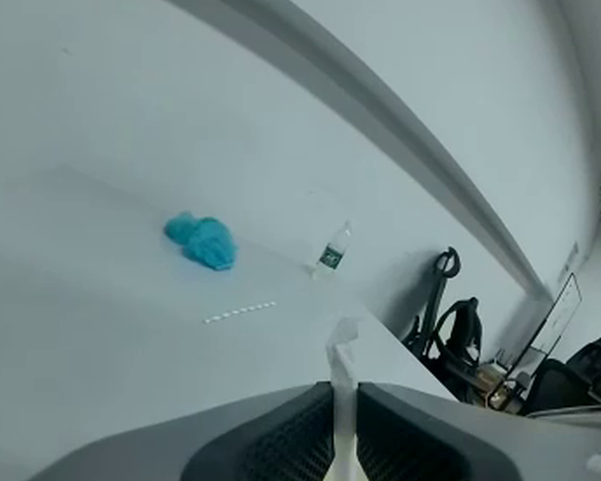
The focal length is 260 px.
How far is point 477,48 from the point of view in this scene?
91.3 cm

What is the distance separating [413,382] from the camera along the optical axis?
48.3 cm

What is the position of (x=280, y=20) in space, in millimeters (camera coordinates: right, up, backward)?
(-89, 746, -767)

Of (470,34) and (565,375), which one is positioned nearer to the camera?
(565,375)

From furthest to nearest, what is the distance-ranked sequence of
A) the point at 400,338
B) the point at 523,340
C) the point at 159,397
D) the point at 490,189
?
the point at 523,340
the point at 400,338
the point at 490,189
the point at 159,397

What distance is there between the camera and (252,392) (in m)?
0.291

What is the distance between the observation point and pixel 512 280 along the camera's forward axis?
197.7 centimetres

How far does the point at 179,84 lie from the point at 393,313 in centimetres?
151.6

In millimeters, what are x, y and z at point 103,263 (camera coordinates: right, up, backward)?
(-312, -31, -377)

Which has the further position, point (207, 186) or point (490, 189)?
point (490, 189)

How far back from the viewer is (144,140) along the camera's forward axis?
787 mm

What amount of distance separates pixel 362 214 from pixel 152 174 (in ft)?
2.759

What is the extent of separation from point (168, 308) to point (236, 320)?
0.111 meters

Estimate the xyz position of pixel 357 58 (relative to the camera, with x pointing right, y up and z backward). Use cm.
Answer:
(17.4, 62.0, -79.1)

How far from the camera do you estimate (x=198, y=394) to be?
0.252m

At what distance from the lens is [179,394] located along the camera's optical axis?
24.0 cm

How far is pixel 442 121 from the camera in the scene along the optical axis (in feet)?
3.223

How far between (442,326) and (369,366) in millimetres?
1148

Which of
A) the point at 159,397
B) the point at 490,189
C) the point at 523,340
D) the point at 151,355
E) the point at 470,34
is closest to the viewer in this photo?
the point at 159,397

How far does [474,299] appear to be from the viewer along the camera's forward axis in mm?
1205

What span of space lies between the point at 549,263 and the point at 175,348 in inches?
121.21

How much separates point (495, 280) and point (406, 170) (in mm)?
1480
